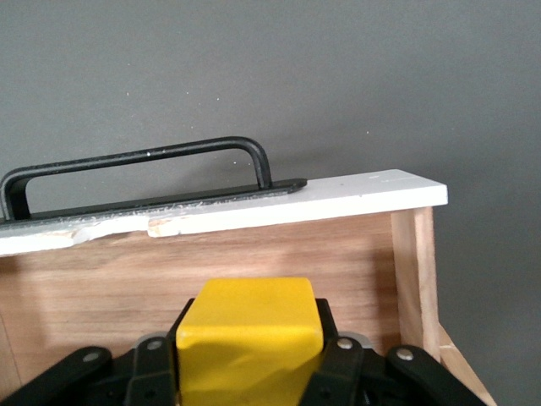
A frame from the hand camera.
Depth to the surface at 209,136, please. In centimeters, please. 32.8
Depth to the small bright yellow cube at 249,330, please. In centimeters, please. 10.6
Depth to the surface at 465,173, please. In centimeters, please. 31.9
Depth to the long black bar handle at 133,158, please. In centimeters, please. 18.9
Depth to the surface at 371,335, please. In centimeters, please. 22.7
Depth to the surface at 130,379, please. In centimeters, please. 10.2
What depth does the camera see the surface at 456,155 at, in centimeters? 31.6
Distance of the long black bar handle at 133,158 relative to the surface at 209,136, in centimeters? 14.6
